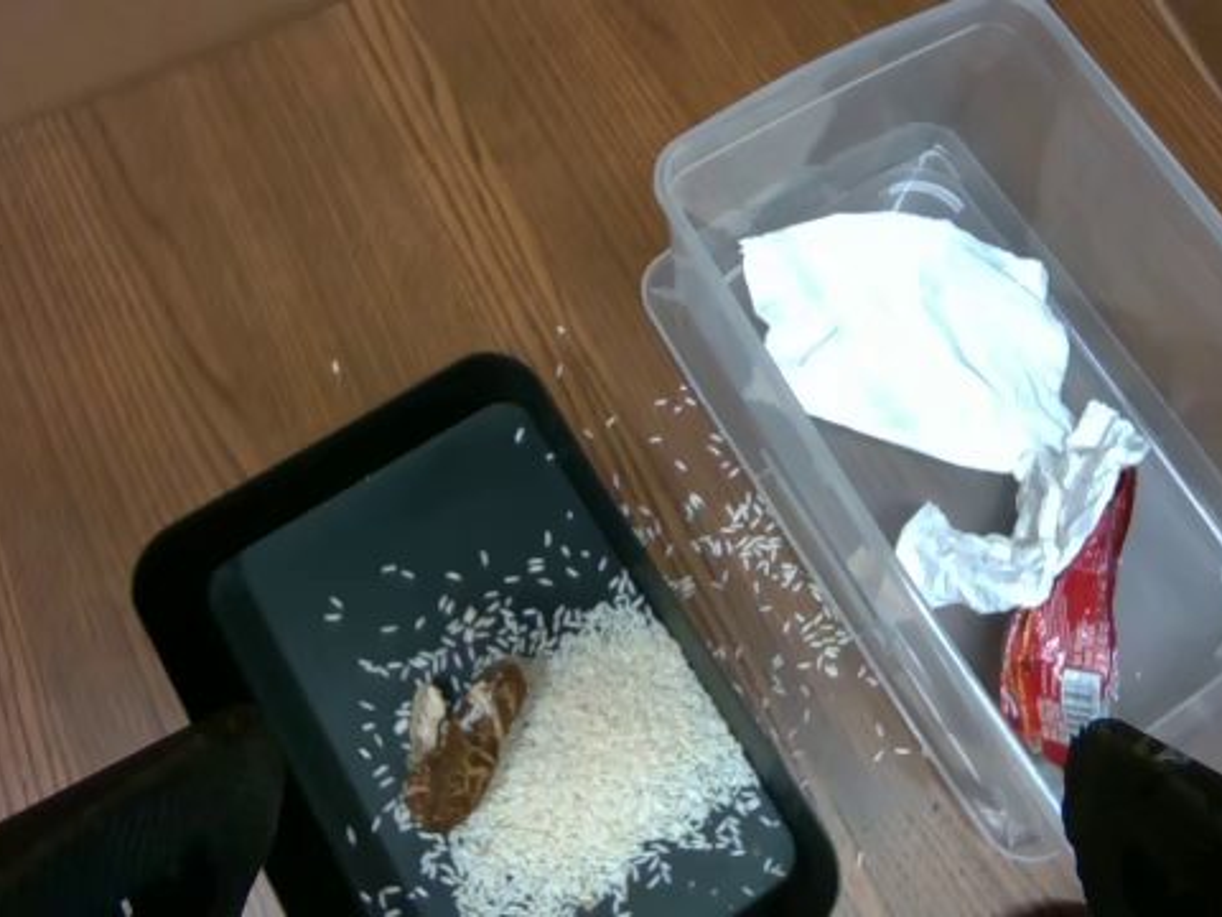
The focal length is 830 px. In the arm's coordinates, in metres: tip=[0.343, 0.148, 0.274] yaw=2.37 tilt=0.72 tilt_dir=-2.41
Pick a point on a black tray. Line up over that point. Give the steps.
Black tray: at (182, 551)
Going straight down, the gripper lands at: (634, 701)
Error right in the picture: about -0.196 m
Error up in the picture: about 0.060 m
Picture right, in the arm's axes = (cos(yaw), sin(yaw)) = (cos(2.37), sin(2.37)) = (-0.717, 0.697)
Picture up, in the arm's axes = (-sin(yaw), cos(yaw)) = (-0.697, -0.717)
Move = error right * picture right + error up * picture up = -0.196 * (-0.717, 0.697) + 0.060 * (-0.697, -0.717) = (0.099, -0.180) m
New position = tip + move = (0.343, 0.148) + (0.099, -0.180) = (0.442, -0.032) m
Distance to move = sqrt(0.099^2 + (-0.180)^2) = 0.205 m
Lined up already (within 0.02 m)? 0.205 >= 0.02, so no
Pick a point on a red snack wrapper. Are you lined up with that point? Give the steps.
Red snack wrapper: at (1070, 635)
Going straight down, the gripper lands at: (634, 701)
Error right in the picture: about 0.189 m
Error up in the picture: about 0.029 m
Picture right, in the arm's axes = (cos(yaw), sin(yaw)) = (cos(2.37), sin(2.37)) = (-0.717, 0.697)
Picture up, in the arm's axes = (-sin(yaw), cos(yaw)) = (-0.697, -0.717)
Move = error right * picture right + error up * picture up = 0.189 * (-0.717, 0.697) + 0.029 * (-0.697, -0.717) = (-0.156, 0.111) m
New position = tip + move = (0.343, 0.148) + (-0.156, 0.111) = (0.187, 0.259) m
Distance to move = sqrt((-0.156)^2 + 0.111^2) = 0.191 m
Lined up (within 0.02 m)? 0.191 >= 0.02, so no
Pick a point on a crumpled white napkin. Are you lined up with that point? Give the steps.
Crumpled white napkin: at (917, 332)
Going straight down, the gripper lands at: (634, 701)
Error right in the picture: about 0.130 m
Error up in the picture: about 0.169 m
Picture right, in the arm's axes = (cos(yaw), sin(yaw)) = (cos(2.37), sin(2.37)) = (-0.717, 0.697)
Picture up, in the arm's axes = (-sin(yaw), cos(yaw)) = (-0.697, -0.717)
Move = error right * picture right + error up * picture up = 0.130 * (-0.717, 0.697) + 0.169 * (-0.697, -0.717) = (-0.211, -0.031) m
New position = tip + move = (0.343, 0.148) + (-0.211, -0.031) = (0.132, 0.117) m
Distance to move = sqrt((-0.211)^2 + (-0.031)^2) = 0.213 m
Lined up (within 0.02 m)? 0.213 >= 0.02, so no
